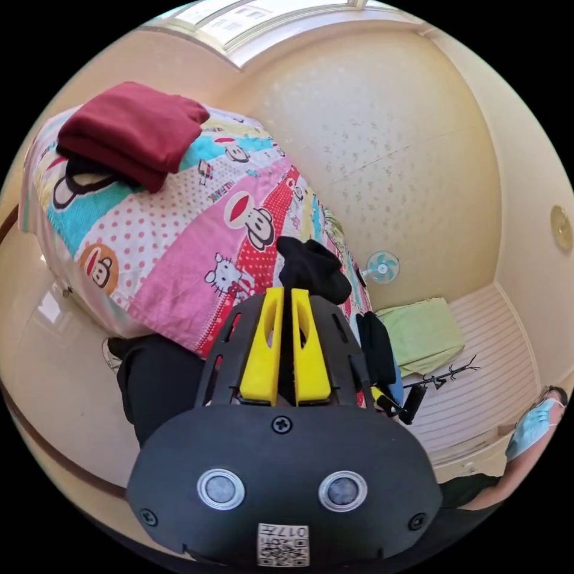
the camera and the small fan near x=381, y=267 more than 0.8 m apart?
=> yes
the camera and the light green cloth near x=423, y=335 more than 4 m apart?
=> no
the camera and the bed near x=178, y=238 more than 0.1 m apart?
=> yes
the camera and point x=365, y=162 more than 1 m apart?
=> yes
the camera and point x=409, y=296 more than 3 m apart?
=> no
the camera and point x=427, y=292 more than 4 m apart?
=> no
